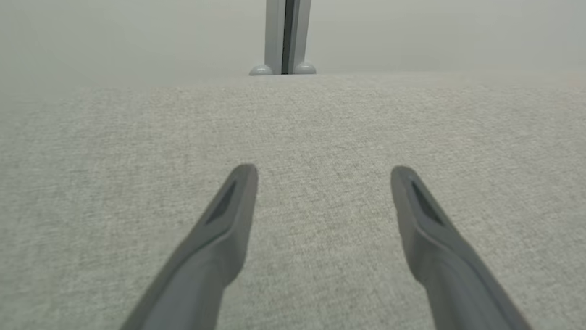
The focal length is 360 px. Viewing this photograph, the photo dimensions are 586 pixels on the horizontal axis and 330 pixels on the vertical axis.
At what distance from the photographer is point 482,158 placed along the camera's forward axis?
0.192 metres

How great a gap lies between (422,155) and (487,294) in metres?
0.138

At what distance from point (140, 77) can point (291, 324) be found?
50.3 cm

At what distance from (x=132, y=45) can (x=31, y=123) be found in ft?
1.102

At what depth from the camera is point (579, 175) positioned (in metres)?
0.186

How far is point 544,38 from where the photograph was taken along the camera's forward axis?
672mm

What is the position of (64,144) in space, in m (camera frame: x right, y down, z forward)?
(-0.114, -0.010, 0.188)

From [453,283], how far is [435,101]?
213 millimetres

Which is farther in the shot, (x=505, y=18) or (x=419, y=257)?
(x=505, y=18)

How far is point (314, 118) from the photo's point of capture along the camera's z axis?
0.723 ft

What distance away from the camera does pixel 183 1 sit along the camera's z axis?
480 millimetres

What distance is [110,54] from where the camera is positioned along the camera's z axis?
502mm

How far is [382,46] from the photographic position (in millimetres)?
605

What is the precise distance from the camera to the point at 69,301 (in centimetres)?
12.2

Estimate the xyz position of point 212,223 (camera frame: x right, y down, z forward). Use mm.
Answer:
(-18, 13, 84)

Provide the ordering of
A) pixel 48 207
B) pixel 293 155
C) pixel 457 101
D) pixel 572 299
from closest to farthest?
pixel 572 299, pixel 48 207, pixel 293 155, pixel 457 101

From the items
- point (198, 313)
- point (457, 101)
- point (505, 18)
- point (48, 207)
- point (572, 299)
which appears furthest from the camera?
point (505, 18)

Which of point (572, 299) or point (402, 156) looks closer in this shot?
point (572, 299)

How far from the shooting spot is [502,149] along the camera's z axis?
0.201 meters

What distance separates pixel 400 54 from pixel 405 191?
1.965 ft

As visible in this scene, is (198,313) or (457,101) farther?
(457,101)

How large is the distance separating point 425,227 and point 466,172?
121 mm

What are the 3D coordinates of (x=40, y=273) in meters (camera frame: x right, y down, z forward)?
(-0.086, 0.037, 0.129)
